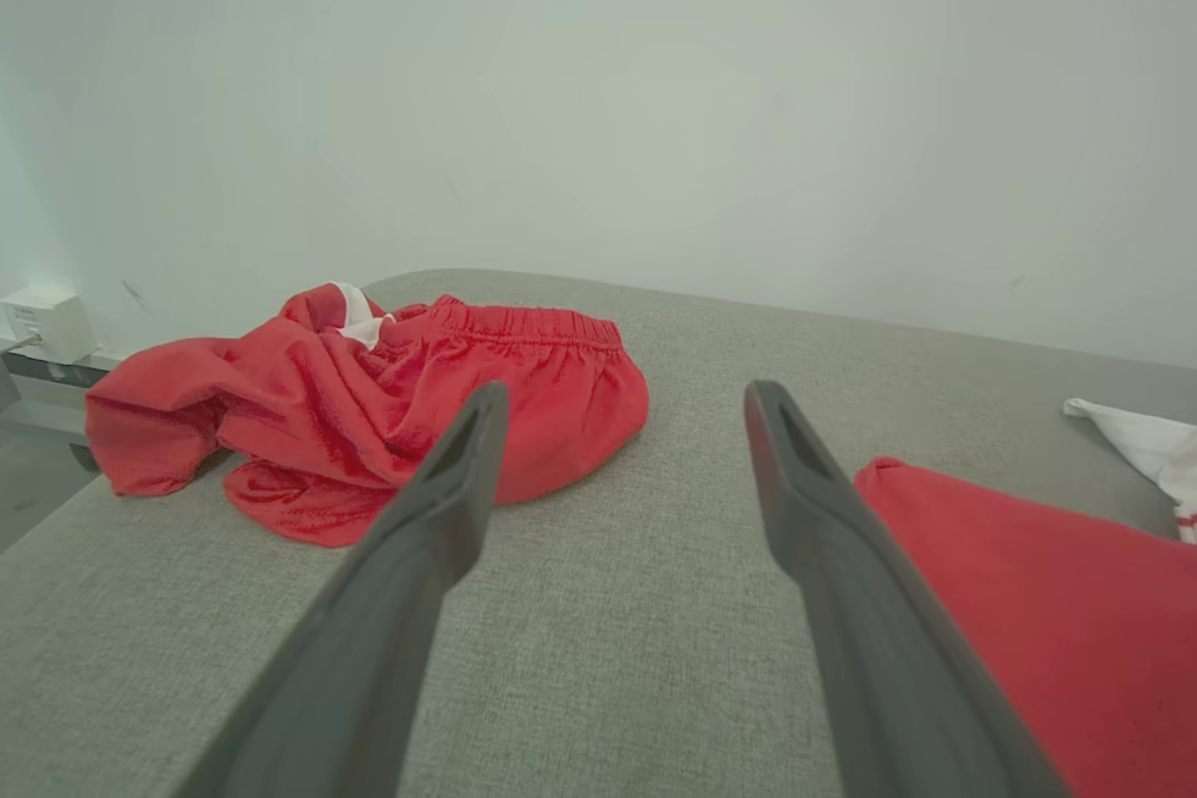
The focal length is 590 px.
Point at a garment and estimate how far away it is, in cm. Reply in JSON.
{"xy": [328, 393], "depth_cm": 24.1}
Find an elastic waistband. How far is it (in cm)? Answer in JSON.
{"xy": [497, 323], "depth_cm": 26.0}
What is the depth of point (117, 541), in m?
0.242
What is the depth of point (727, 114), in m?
0.547
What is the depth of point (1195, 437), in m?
0.276
